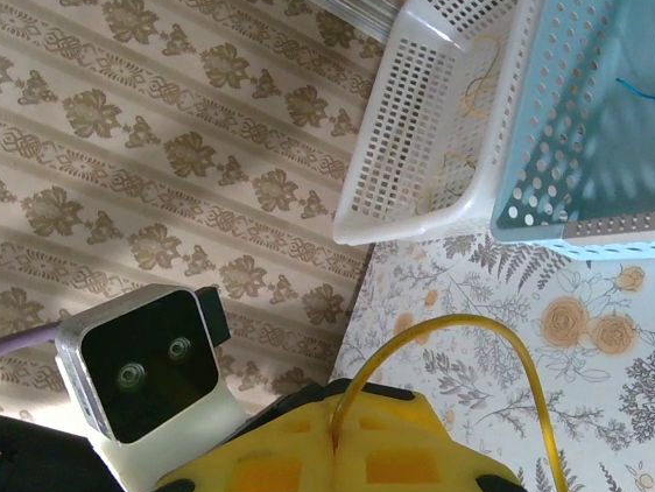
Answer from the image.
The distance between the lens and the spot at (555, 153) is 352 millimeters.
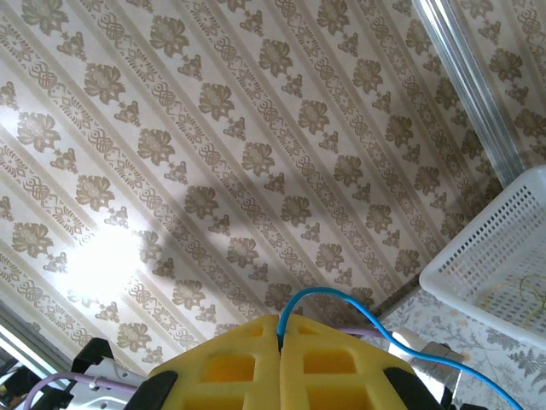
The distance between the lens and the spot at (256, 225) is 690 millimeters.
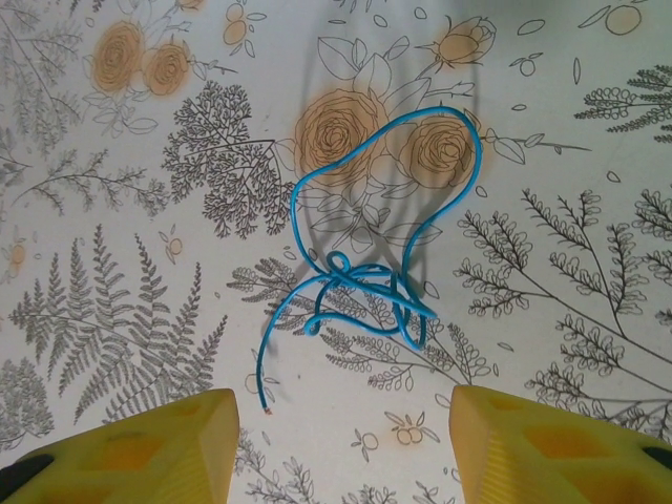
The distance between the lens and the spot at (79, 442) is 68 millimeters.
